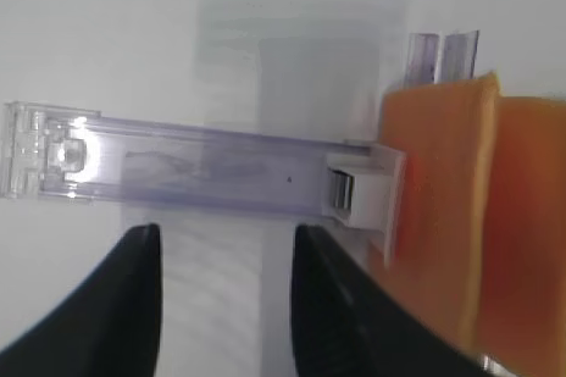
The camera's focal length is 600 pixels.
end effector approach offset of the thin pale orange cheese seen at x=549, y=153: 6 centimetres
